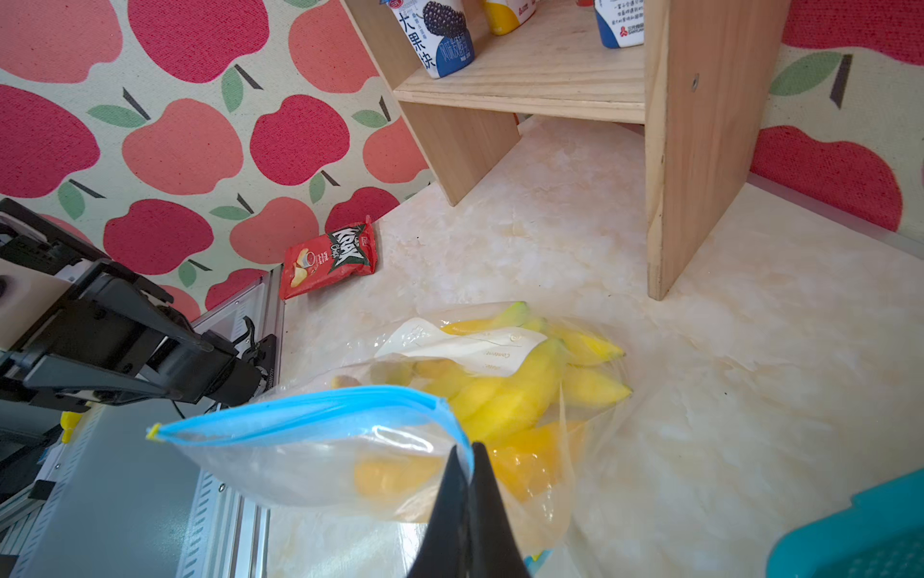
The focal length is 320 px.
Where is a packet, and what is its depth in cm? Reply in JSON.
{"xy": [341, 254], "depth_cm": 62.3}
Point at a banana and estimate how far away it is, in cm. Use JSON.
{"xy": [601, 396], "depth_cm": 27.5}
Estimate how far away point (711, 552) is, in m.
0.237
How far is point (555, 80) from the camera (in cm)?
29.7
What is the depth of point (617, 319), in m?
0.366
